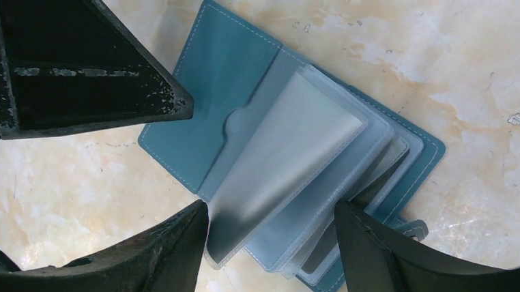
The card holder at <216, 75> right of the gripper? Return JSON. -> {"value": false}
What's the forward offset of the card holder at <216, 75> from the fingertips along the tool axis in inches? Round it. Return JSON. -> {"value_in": 3}
